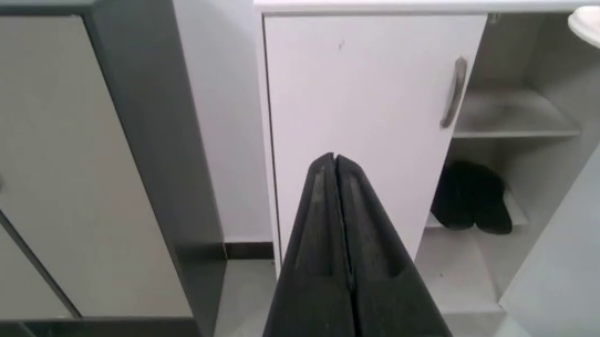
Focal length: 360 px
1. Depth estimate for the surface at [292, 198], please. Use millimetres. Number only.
535
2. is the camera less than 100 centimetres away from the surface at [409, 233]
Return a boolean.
true
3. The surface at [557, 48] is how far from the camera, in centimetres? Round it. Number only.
59
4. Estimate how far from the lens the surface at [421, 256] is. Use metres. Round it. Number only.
0.84
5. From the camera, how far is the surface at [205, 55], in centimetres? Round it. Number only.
68
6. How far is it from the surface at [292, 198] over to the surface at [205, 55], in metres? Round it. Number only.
0.33
